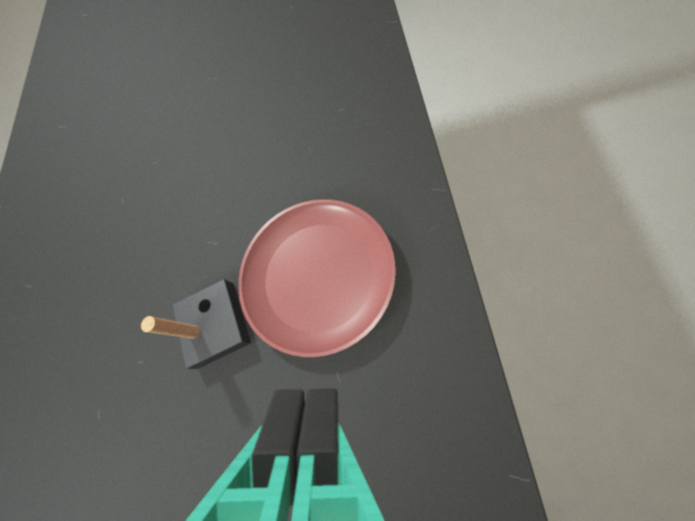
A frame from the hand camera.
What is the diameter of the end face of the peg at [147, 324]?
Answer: 0.6 inches
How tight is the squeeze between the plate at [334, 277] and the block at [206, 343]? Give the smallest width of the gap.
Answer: 0.4 inches
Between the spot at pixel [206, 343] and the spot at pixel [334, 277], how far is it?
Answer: 6.2 inches
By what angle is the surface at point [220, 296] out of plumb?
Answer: 90 deg
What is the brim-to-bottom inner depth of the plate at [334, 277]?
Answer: 0.6 inches
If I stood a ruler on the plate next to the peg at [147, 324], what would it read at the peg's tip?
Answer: 2.6 inches
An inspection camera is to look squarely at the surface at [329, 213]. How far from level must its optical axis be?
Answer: 59 deg
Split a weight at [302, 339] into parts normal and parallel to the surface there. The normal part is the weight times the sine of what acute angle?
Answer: 62 deg
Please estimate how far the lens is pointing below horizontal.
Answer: 68 deg
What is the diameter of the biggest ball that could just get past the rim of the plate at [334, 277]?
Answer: 6.8 inches
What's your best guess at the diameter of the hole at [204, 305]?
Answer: 0.6 inches
